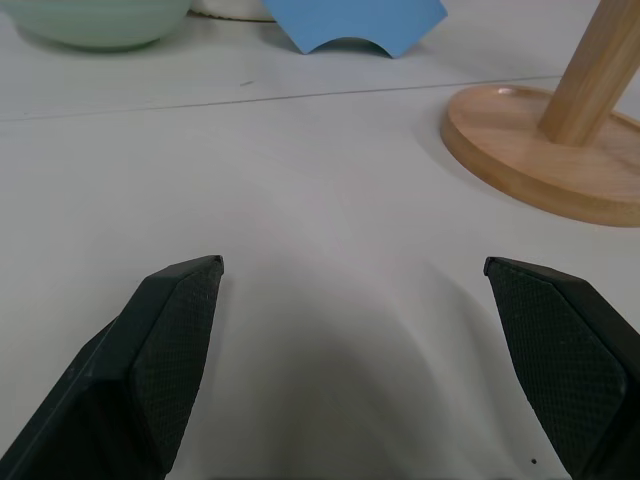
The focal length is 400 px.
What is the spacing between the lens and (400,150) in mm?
206

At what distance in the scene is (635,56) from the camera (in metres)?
0.169

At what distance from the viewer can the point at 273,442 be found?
0.305ft

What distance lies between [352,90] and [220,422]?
217mm

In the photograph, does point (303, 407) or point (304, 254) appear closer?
point (303, 407)

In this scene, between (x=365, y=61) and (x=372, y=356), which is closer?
(x=372, y=356)

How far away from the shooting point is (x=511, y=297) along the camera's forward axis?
0.090 meters

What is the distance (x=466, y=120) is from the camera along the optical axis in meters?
0.213

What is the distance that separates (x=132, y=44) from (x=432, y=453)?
0.278 meters

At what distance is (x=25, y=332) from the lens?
107 mm

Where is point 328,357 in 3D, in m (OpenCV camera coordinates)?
(0.002, 0.033, 0.112)

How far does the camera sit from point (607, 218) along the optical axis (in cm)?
17.2

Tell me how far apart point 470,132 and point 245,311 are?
6.01 inches

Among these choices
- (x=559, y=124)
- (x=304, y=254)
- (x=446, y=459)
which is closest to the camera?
(x=446, y=459)

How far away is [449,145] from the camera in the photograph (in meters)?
0.210

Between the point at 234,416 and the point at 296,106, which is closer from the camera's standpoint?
the point at 234,416

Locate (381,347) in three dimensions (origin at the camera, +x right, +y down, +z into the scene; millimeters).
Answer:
(18, 31, 116)

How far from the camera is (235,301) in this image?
0.121 metres

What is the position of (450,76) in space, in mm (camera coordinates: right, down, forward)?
(97, -123, 290)

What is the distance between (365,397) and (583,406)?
0.053 meters

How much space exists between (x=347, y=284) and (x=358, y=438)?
0.049 m

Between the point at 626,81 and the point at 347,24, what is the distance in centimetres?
17.9

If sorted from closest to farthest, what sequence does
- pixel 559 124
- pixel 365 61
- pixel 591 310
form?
pixel 591 310, pixel 559 124, pixel 365 61
